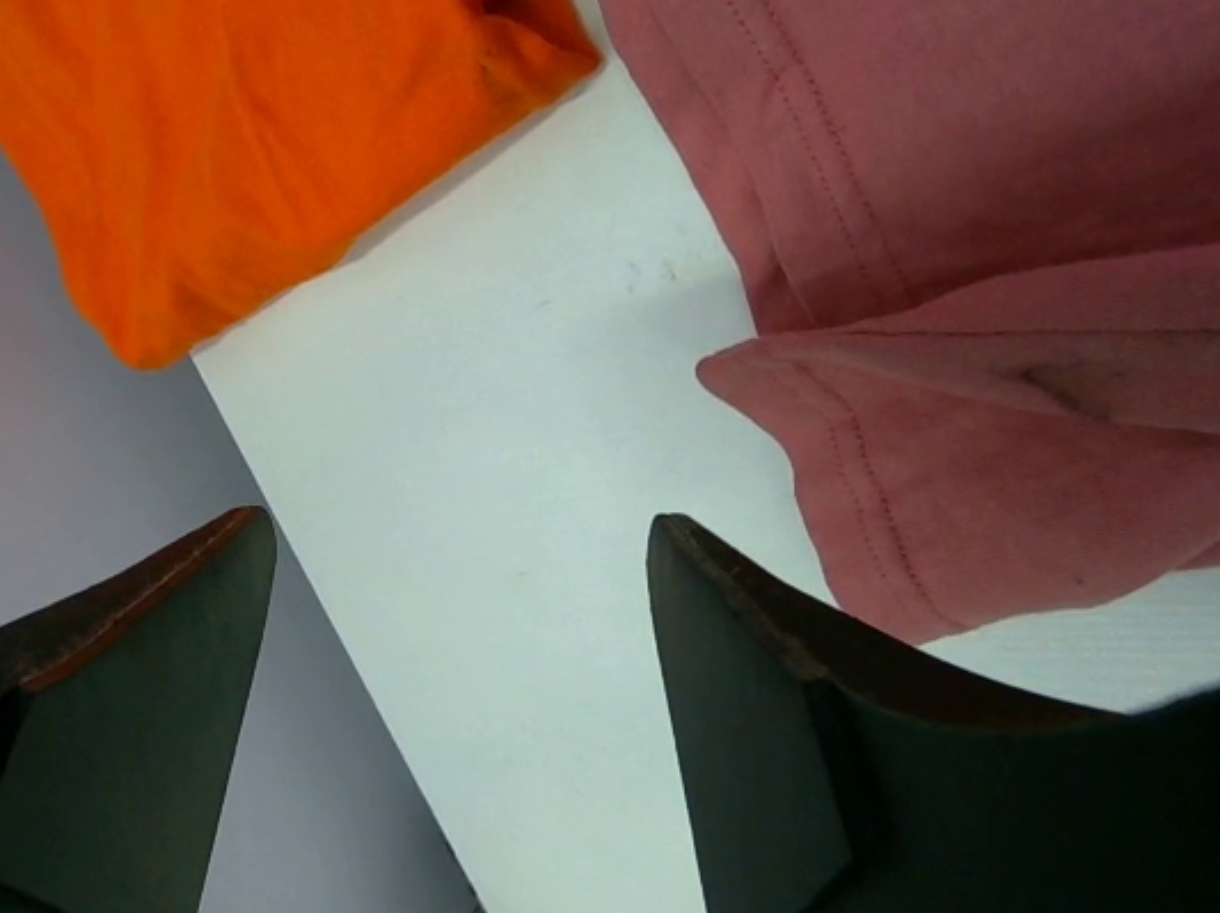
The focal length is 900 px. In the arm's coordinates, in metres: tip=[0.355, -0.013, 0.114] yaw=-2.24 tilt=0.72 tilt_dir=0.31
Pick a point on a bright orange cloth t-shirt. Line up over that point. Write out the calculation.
Bright orange cloth t-shirt: pixel (223, 60)
Spot straight below the gripper: (714, 332)
Offset right in the image ≈ -0.151 m
Offset up in the image ≈ 0.055 m
Image right, in the arm's axes = (cos(yaw), sin(yaw)) = (cos(-2.24), sin(-2.24)) = (-0.620, -0.784)
Image up, in the arm's axes = (-sin(yaw), cos(yaw)) = (0.784, -0.620)
Move = offset right × image right + offset up × image up = -0.151 × (-0.620, -0.784) + 0.055 × (0.784, -0.620) = (0.137, 0.084) m
New position = tip + move = (0.355, -0.013) + (0.137, 0.084) = (0.492, 0.071) m
Length of the move = √(0.137² + 0.084²) = 0.161 m
Lined up before the move (within 0.02 m)? 0.161 ≥ 0.02, so no
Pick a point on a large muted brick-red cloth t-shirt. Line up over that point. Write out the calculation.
Large muted brick-red cloth t-shirt: pixel (937, 83)
Spot straight below the gripper: (714, 332)
Offset right in the image ≈ 0.041 m
Offset up in the image ≈ 0.063 m
Image right, in the arm's axes = (cos(yaw), sin(yaw)) = (cos(-2.24), sin(-2.24)) = (-0.620, -0.784)
Image up, in the arm's axes = (-sin(yaw), cos(yaw)) = (0.784, -0.620)
Move = offset right × image right + offset up × image up = 0.041 × (-0.620, -0.784) + 0.063 × (0.784, -0.620) = (0.024, -0.071) m
New position = tip + move = (0.355, -0.013) + (0.024, -0.071) = (0.379, -0.084) m
Length of the move = √(0.024² + (-0.071)²) = 0.075 m
Lined up before the move (within 0.02 m)? 0.075 ≥ 0.02, so no
